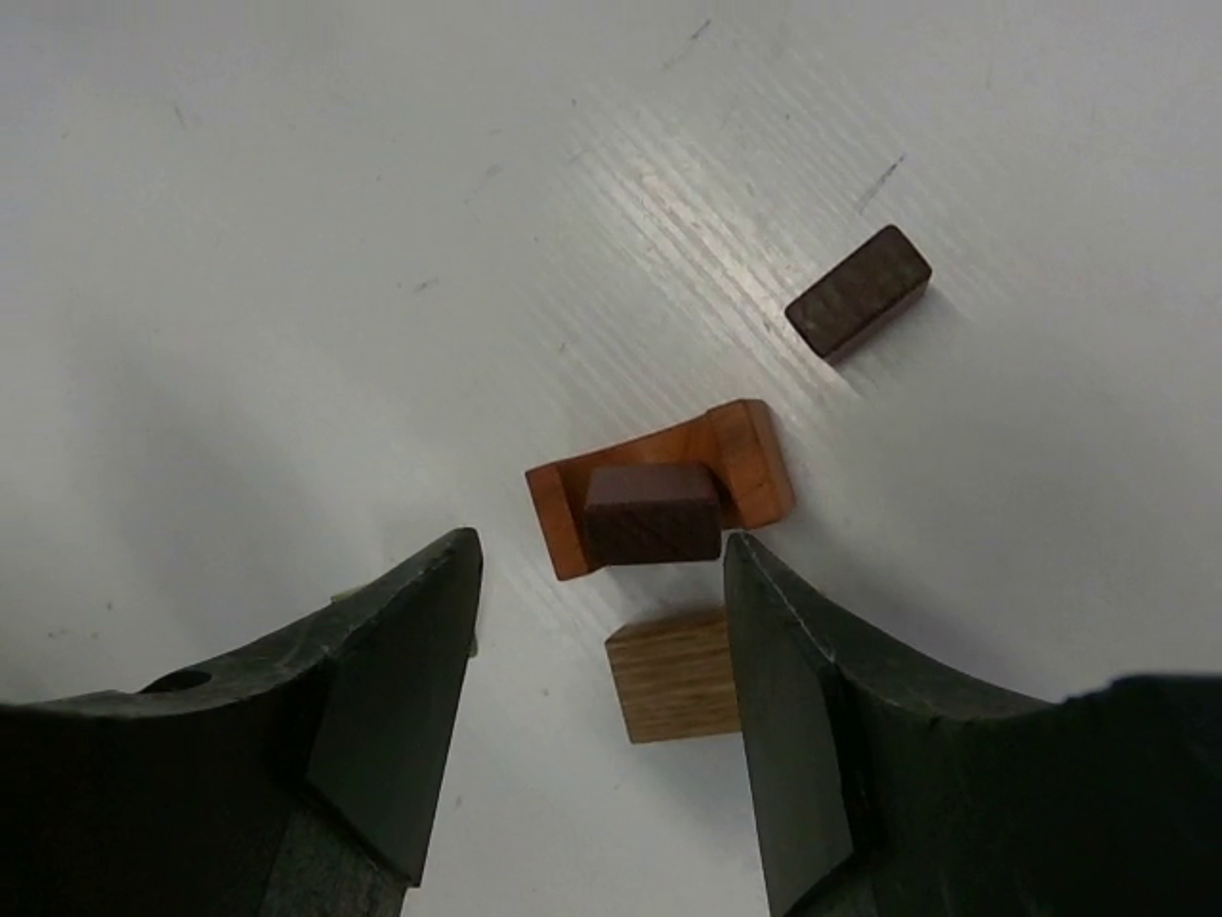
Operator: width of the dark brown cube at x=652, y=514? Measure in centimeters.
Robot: Roughly 2.9 cm
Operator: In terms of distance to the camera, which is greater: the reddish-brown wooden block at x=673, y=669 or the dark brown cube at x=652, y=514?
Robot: The reddish-brown wooden block
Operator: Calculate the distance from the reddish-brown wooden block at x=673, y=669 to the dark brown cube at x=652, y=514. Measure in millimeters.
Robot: Roughly 56 mm
